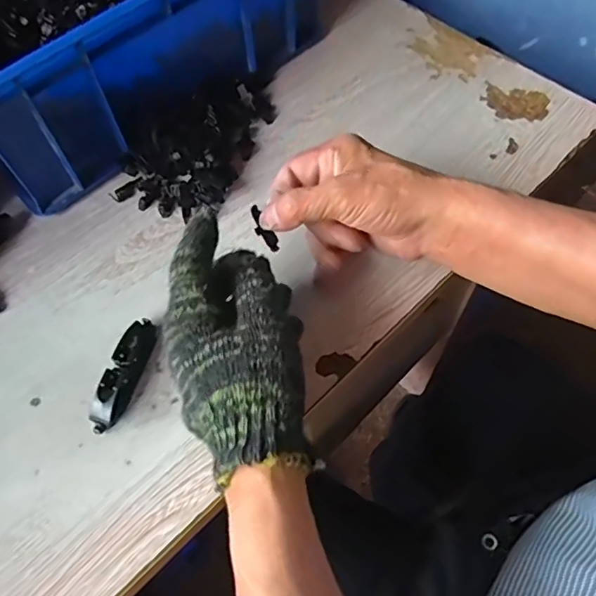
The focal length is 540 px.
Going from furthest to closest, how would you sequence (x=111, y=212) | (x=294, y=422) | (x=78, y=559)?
(x=111, y=212), (x=78, y=559), (x=294, y=422)

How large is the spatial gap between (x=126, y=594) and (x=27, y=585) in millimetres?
60

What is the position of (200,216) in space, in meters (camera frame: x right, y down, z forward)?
(-0.062, -0.053, 0.346)

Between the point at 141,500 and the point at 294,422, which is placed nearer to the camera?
the point at 294,422

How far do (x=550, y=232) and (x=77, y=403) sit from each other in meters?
0.331

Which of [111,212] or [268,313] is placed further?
[111,212]

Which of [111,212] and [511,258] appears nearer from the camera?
[511,258]

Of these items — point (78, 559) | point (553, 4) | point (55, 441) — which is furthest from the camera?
point (553, 4)

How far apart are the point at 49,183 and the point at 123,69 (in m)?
0.109

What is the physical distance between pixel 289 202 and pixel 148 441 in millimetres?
186

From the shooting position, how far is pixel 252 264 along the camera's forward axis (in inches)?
13.48

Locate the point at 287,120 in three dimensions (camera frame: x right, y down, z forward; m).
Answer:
(-0.010, -0.163, 0.496)

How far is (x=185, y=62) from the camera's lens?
0.463 m

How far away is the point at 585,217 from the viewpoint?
1.055ft

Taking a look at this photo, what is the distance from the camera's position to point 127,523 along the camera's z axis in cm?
33.8

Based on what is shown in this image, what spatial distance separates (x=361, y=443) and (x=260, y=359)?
0.862 meters

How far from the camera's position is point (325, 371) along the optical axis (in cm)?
37.9

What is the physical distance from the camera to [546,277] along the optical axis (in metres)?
0.338

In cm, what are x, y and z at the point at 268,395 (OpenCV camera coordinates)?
(-1.6, 5.2, 29.1)

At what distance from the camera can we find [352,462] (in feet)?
3.521

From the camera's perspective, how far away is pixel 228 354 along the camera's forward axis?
296mm

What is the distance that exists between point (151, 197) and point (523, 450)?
45.2cm

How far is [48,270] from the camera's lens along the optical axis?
0.427 meters
